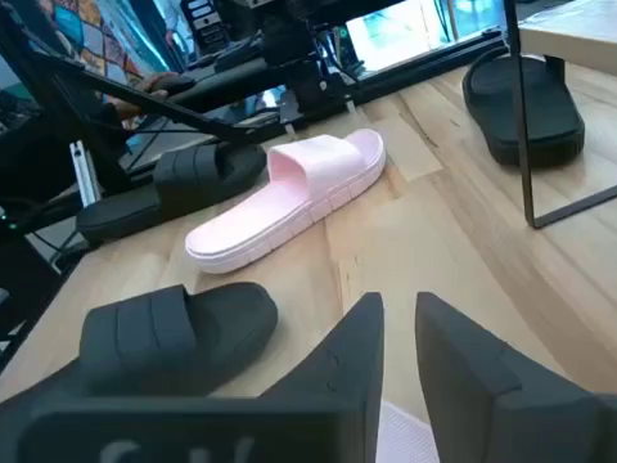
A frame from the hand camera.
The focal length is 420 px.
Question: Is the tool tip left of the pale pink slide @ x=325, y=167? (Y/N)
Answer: N

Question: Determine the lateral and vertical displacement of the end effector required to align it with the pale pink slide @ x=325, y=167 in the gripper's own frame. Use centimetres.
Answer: 5.0 to the left; 3.1 down

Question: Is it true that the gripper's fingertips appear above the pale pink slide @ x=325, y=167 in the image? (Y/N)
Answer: N

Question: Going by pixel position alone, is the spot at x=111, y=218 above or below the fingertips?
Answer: above

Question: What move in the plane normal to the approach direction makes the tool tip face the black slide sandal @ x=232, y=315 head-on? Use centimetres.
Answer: 10.7 to the left; 10.7 down

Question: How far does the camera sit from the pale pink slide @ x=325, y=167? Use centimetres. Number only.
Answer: 42.6

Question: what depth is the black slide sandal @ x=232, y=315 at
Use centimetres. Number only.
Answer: 30.4

